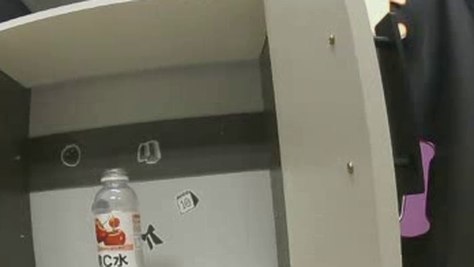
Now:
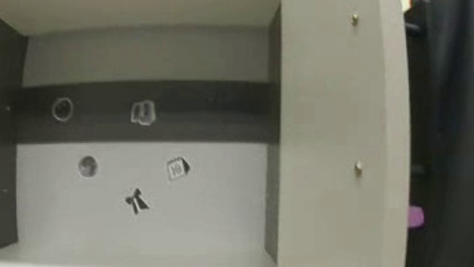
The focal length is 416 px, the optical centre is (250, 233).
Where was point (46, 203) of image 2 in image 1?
[63, 246]
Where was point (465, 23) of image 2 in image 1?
[445, 31]
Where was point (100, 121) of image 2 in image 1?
[108, 164]
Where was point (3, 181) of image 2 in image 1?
[20, 228]
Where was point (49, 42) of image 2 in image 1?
[52, 93]
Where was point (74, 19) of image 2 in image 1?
[70, 66]
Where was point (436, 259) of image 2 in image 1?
[447, 262]
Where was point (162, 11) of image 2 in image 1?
[153, 52]
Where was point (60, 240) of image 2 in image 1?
out of view
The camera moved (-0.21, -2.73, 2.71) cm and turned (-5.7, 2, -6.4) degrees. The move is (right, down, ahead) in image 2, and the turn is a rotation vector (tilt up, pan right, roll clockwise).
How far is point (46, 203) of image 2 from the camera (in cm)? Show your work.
Same point in image 1: (63, 246)
Lens distortion: too large to triangulate
Estimated depth: about 74.9 cm
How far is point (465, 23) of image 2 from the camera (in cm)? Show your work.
Same point in image 1: (445, 31)
Lens distortion: too large to triangulate
Estimated depth: about 90.1 cm
